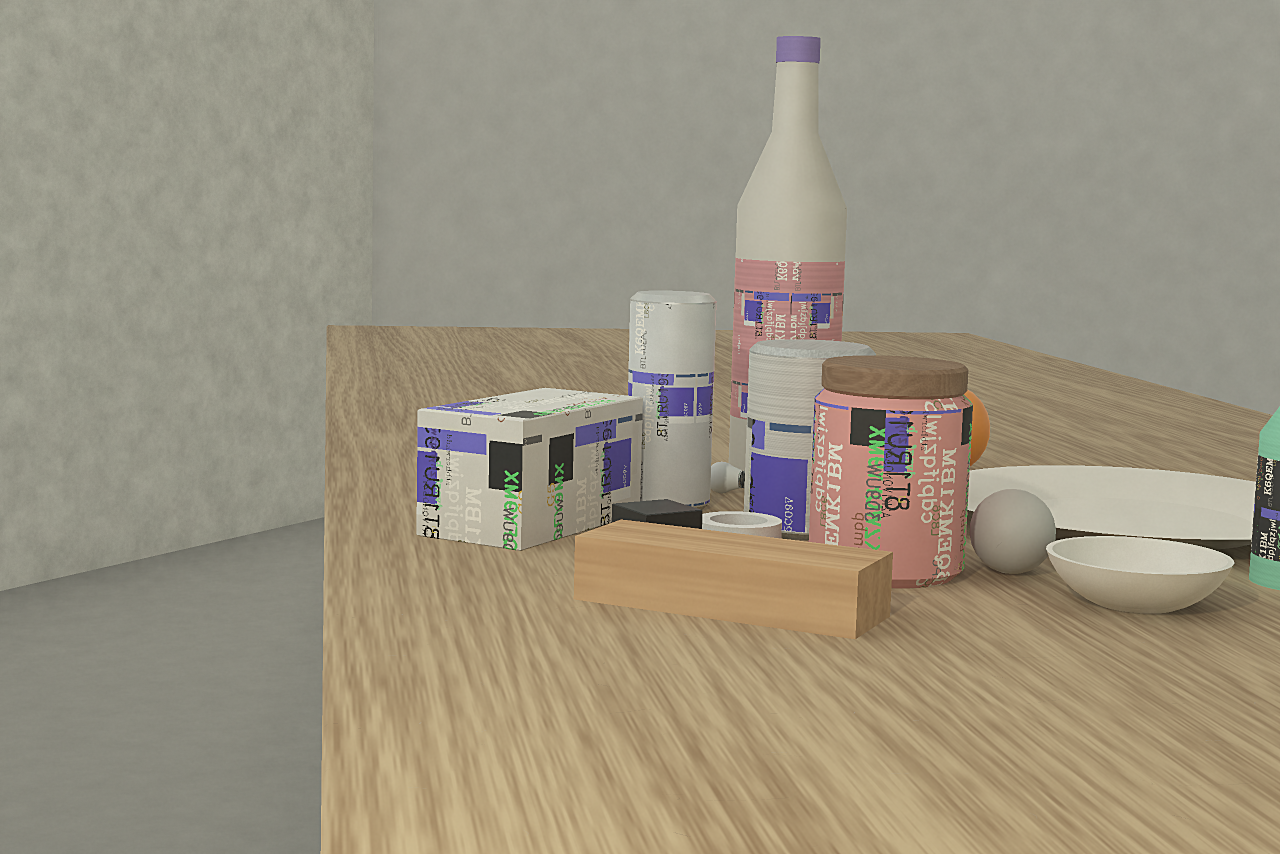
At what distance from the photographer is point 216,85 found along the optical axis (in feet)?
13.99

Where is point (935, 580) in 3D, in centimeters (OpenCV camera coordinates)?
(15.2, 7.9, 93.8)

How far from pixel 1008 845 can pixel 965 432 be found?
0.39 metres

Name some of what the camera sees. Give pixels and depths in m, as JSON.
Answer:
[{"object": "bulb", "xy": [726, 477], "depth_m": 1.188}, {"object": "bowl", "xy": [1135, 584], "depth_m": 0.873}]

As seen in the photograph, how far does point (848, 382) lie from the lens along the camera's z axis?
0.93 meters

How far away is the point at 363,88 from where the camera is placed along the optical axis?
15.495 feet

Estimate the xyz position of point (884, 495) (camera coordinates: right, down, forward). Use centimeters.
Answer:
(12.4, 3.5, 92.4)

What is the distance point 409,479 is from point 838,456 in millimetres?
383

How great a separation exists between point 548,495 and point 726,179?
331.3 cm

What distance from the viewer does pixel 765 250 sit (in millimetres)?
1238

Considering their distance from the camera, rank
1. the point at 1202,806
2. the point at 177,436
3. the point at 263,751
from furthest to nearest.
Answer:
the point at 177,436, the point at 263,751, the point at 1202,806

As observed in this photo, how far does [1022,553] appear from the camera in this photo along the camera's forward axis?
0.96m

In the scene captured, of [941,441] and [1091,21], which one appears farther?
[1091,21]

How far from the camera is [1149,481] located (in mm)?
1218

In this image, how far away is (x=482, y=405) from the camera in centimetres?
104.7

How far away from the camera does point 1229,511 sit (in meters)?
1.16

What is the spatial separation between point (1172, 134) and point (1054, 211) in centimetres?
28.9
